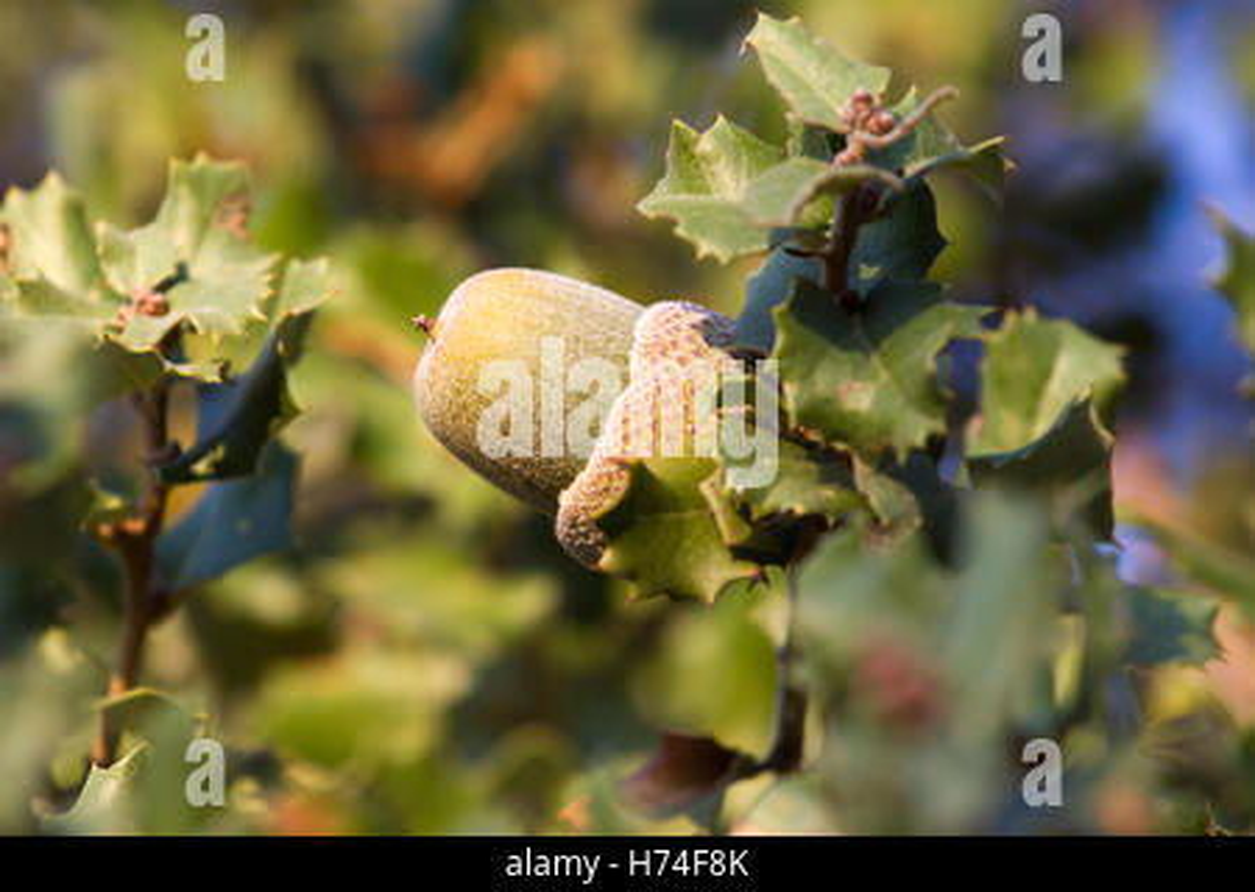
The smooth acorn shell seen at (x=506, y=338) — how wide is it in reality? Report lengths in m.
0.016 m.
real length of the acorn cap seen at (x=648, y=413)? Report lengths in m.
0.021 m.
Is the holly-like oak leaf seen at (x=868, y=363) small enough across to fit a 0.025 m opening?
Yes.
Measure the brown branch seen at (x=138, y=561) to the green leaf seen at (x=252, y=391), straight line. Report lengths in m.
0.024 m.
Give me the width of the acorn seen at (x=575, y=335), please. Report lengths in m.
0.021 m.
